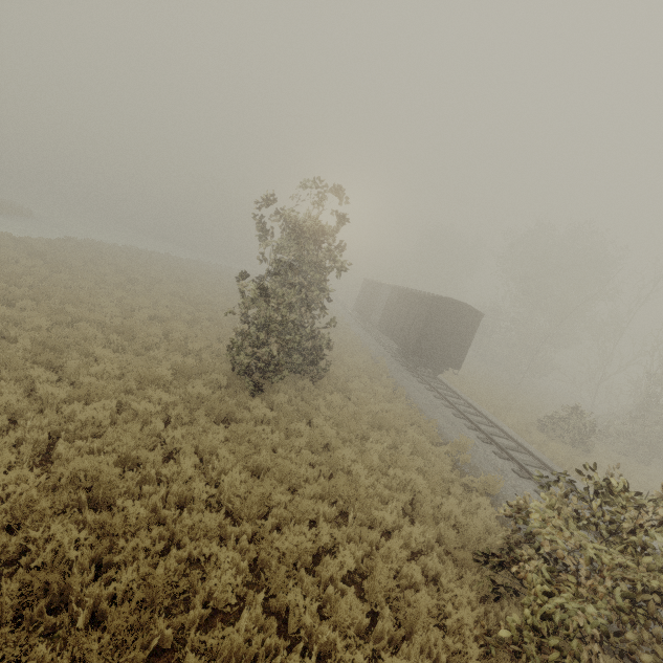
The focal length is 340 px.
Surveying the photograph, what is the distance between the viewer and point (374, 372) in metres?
17.7

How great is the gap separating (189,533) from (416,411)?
10638 mm

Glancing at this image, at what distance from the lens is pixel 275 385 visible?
1176 cm

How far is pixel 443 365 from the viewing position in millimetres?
20158

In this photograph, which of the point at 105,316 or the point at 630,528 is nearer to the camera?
the point at 630,528

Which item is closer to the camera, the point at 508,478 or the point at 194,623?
the point at 194,623

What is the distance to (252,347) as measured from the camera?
1030cm

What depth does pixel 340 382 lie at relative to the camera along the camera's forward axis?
50.0ft

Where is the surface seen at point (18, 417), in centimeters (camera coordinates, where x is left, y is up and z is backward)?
(619, -170, -665)

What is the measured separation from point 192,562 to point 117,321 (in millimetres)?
10341

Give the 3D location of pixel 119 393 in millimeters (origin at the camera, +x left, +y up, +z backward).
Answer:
(4975, -1460, -7905)

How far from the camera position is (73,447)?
5.91 m

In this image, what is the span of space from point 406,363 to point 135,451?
59.0ft

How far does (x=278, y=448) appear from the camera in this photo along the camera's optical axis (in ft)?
26.9

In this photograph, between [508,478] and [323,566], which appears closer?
[323,566]

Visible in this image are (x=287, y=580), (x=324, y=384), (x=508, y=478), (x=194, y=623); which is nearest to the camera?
(x=194, y=623)

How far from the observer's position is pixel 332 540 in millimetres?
6155

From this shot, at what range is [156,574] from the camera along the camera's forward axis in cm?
416

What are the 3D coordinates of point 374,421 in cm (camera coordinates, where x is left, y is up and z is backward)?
(-151, -317, -1173)

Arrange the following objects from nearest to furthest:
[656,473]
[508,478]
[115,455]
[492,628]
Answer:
[492,628] → [115,455] → [508,478] → [656,473]
